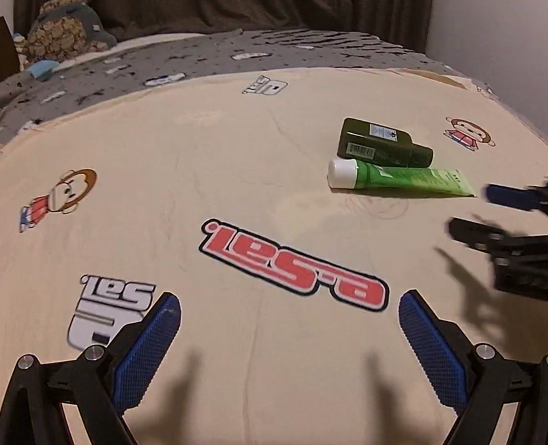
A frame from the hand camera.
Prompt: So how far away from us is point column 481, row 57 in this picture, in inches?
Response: approx. 41.6 inches

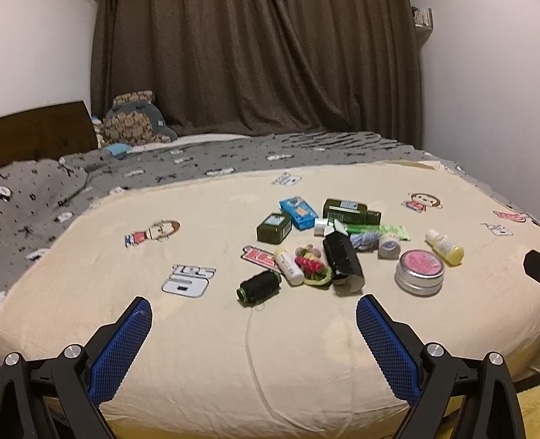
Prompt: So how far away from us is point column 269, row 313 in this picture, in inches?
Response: approx. 10.4 inches

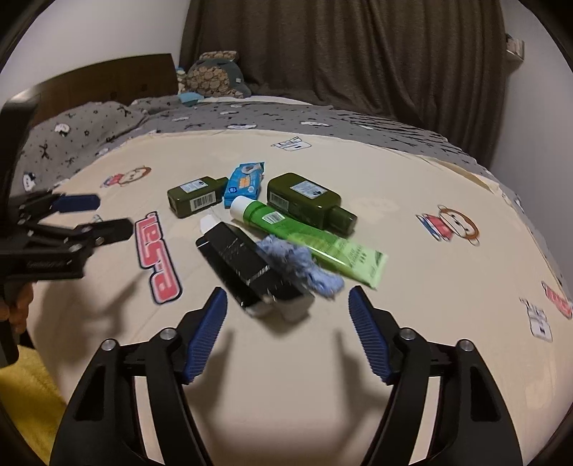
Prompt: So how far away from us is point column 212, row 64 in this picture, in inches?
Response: approx. 47.4 inches

